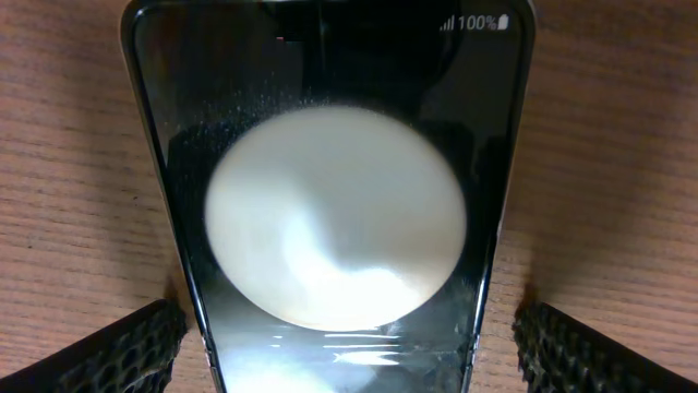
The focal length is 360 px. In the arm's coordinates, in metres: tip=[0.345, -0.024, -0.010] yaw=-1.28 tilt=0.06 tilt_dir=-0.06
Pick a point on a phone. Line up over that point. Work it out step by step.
Phone: pixel (236, 61)
Going straight down, the gripper lands at: (348, 322)
Error right in the image: about -0.020 m
Error up in the image: about 0.066 m
Image right, in the arm's axes = (cos(yaw), sin(yaw)) = (cos(-1.28), sin(-1.28)) = (0.287, -0.958)
Image up, in the arm's axes = (-sin(yaw), cos(yaw)) = (0.958, 0.287)
Move = error right * image right + error up * image up = -0.020 * (0.287, -0.958) + 0.066 * (0.958, 0.287) = (0.057, 0.038) m
Target = tip + move = (0.345, -0.024) + (0.057, 0.038) = (0.402, 0.014) m
Distance to move = sqrt(0.057^2 + 0.038^2) = 0.069 m
Lined up before moving (within 0.02 m)? 0.069 >= 0.02, so no
